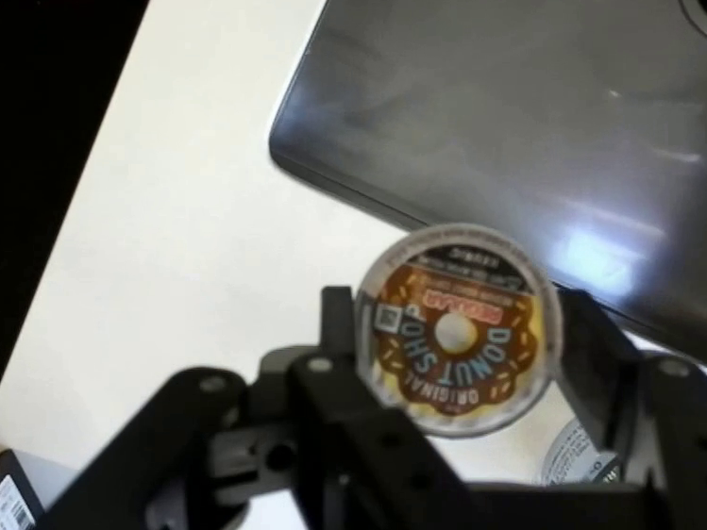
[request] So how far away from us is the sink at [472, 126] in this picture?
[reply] 54.7 centimeters
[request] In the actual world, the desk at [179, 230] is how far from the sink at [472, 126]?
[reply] 27.1 centimeters
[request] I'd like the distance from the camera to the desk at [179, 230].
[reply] 37.3 centimeters
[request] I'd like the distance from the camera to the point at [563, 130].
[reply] 55.5 centimeters
